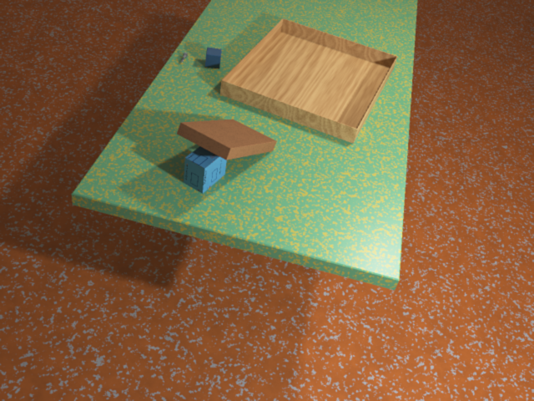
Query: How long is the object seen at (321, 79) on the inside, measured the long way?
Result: ~36.4 cm
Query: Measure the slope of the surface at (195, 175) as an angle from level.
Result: ~90 degrees
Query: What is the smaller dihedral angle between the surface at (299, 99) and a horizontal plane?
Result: ~0 degrees
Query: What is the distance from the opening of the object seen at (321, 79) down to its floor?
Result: ~3.6 cm
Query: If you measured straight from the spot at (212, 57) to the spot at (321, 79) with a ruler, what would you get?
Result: ~26.9 cm
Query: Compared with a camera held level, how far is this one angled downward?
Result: ~43 degrees
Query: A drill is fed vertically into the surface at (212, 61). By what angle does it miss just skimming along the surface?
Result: ~0 degrees
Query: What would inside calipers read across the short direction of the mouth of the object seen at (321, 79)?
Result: ~31.5 cm
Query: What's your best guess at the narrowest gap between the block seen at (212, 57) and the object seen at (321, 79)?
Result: ~4.9 cm
